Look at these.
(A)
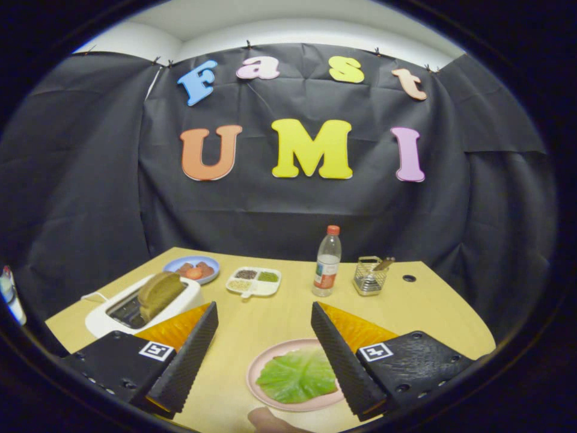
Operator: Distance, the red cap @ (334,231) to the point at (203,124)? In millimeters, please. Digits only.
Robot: 828
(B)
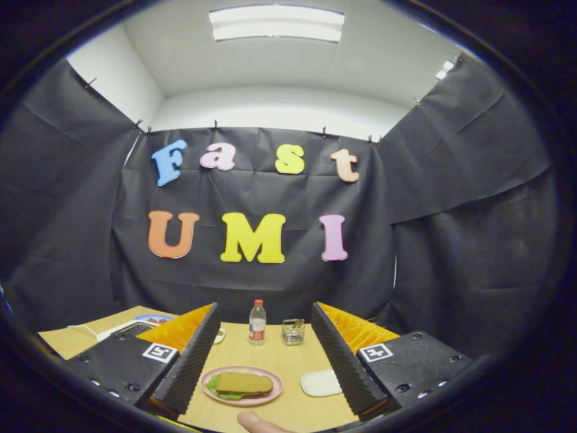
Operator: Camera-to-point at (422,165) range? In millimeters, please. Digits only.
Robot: 901
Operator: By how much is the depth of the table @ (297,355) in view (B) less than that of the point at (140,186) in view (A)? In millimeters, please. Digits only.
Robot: 255
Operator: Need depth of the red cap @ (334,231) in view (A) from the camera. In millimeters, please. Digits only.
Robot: 475
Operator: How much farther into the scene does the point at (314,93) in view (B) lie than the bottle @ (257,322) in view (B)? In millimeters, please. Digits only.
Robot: 1214
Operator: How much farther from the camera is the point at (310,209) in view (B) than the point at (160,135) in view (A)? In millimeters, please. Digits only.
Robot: 396
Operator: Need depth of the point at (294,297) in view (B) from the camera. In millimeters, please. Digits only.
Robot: 979
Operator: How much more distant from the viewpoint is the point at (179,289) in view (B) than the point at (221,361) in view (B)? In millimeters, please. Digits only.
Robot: 441
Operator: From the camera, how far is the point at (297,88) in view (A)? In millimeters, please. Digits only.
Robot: 734
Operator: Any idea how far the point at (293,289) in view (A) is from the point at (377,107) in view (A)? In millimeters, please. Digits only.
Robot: 973
